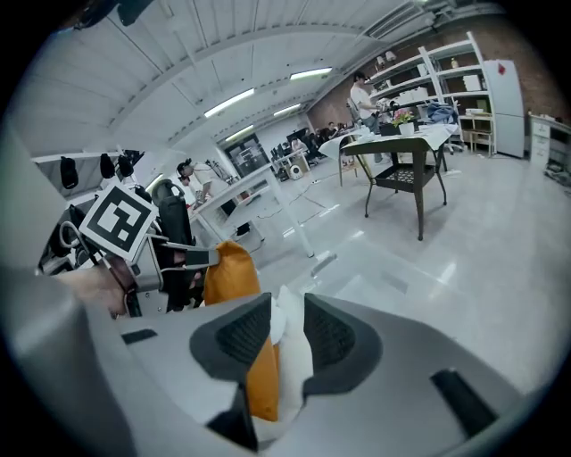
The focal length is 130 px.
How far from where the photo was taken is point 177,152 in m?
3.304

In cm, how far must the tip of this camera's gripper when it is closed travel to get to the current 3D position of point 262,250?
151.6

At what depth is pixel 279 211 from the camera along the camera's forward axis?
7.822ft

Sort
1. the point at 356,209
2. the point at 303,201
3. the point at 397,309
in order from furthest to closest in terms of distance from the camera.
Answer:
the point at 303,201, the point at 356,209, the point at 397,309

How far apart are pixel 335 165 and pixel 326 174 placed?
0.667 metres

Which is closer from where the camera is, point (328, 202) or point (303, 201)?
point (328, 202)

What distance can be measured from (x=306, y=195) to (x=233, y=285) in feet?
7.714

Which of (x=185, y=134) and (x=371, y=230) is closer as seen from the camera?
(x=371, y=230)

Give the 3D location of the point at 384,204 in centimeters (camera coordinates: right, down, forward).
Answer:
(96.5, -24.2, 118.6)

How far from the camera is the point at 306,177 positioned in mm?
3625

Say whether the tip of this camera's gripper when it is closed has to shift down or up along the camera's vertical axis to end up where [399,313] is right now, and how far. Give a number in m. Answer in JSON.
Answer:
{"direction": "down", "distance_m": 0.331}

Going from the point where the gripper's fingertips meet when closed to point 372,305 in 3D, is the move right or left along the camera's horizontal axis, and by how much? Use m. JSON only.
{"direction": "right", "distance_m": 0.429}

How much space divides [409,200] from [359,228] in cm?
61.9

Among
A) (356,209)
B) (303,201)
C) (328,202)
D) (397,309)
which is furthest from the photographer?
(303,201)

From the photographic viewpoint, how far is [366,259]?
64.3 cm

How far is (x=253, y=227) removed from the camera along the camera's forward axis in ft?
5.496

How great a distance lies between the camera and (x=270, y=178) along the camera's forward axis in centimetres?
79.5

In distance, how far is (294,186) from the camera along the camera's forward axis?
3286mm

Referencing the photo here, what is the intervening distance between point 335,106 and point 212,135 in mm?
4881

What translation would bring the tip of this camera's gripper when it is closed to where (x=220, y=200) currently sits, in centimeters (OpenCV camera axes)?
(-42.5, -23.2, 68.2)

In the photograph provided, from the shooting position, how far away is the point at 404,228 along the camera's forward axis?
0.857 metres

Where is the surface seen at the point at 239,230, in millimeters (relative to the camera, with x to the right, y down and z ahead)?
(-817, 32, 2142)

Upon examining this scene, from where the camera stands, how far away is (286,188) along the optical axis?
3.539 metres

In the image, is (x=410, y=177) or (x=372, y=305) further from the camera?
(x=410, y=177)

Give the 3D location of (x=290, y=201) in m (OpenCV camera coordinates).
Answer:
(0.023, -0.528, 2.555)

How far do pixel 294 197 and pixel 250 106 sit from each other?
3.897 m

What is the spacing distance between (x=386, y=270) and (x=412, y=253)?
0.380 meters
